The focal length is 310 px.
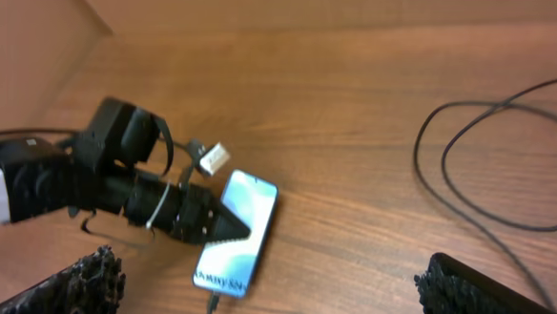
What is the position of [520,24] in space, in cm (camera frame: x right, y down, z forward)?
(40.7, -22.3, 51.5)

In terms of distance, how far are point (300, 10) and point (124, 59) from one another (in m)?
0.51

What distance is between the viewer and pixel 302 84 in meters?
0.60

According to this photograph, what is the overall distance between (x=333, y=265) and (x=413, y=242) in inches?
4.28

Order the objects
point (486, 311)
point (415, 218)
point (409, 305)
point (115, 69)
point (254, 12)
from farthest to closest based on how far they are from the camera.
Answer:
point (115, 69), point (254, 12), point (415, 218), point (409, 305), point (486, 311)

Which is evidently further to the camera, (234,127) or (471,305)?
(234,127)

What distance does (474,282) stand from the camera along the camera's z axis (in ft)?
0.24

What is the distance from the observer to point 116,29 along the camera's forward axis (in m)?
0.91

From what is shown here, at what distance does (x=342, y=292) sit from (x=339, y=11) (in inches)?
20.44

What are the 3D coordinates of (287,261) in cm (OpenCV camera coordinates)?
(1.3, 14.8, 44.1)

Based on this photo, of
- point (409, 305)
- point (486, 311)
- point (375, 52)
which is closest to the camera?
point (486, 311)

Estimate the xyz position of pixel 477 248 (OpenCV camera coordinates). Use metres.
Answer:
(0.244, 0.112, 0.378)

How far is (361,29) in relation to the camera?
62.3 centimetres

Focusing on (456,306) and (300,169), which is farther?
(300,169)

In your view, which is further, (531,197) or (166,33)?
(166,33)

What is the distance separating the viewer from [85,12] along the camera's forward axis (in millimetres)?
906

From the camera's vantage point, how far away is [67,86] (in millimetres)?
868

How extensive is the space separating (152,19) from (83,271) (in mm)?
890

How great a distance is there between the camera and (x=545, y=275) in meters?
0.35

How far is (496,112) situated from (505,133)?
0.04 metres

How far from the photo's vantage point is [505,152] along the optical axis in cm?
42.2

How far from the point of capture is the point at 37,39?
81.2cm

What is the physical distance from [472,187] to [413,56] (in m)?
0.26
